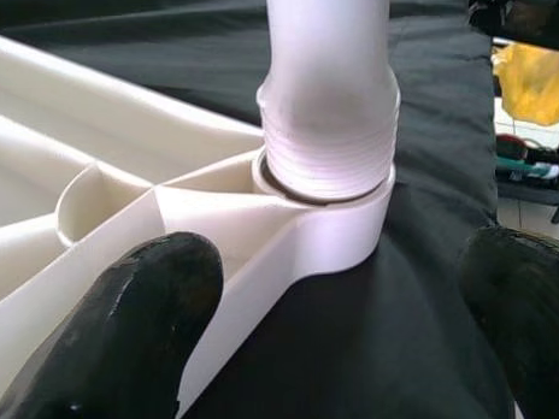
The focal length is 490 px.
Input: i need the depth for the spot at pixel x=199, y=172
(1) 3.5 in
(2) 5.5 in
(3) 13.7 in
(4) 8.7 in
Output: (4)
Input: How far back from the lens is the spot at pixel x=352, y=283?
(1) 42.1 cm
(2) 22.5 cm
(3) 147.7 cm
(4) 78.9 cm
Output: (2)
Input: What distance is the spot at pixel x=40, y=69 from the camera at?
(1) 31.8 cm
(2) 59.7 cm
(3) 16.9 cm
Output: (1)
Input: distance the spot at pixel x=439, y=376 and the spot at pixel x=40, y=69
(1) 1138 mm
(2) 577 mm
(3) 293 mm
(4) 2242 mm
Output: (3)
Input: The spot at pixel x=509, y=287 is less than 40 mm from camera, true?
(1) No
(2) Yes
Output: (1)
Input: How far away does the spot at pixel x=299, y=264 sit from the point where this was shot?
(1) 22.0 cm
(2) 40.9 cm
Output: (1)
